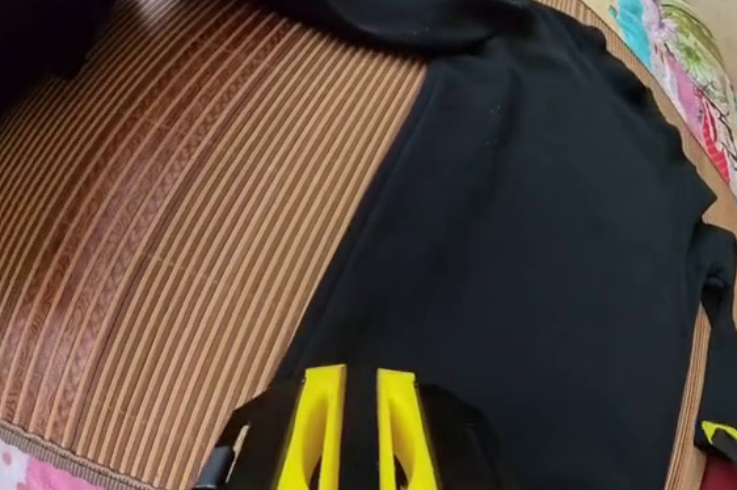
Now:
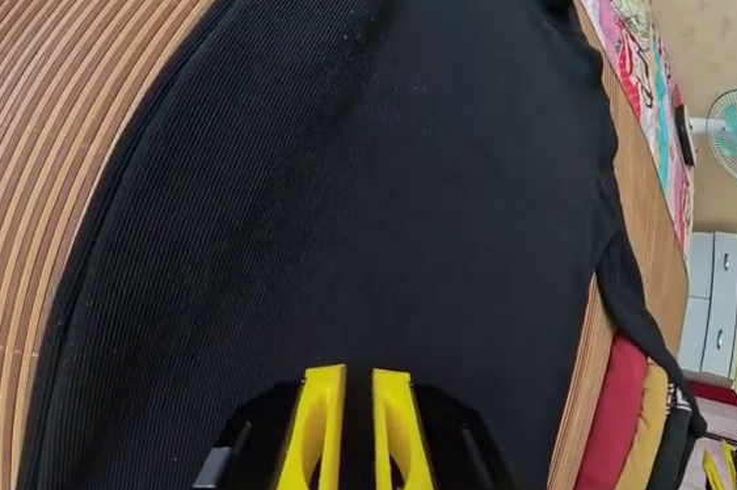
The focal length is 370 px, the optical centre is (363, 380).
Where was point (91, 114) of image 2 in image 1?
[337, 182]
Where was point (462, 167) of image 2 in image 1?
[571, 233]
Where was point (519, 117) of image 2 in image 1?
[613, 194]
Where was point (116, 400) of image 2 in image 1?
[347, 354]
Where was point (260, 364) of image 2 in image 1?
[439, 351]
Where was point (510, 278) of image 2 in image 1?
[615, 320]
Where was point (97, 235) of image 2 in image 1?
[348, 252]
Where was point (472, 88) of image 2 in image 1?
[574, 174]
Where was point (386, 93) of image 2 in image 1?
[515, 182]
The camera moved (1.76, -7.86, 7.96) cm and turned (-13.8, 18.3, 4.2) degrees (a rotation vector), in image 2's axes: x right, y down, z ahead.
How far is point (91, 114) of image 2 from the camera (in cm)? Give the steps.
In image 1: (337, 182)
Lens distortion: too large to triangulate
Depth by eye ~ 11.2 cm
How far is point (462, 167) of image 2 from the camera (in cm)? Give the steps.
In image 1: (571, 233)
Lens distortion: too large to triangulate
Depth by eye ~ 23.4 cm
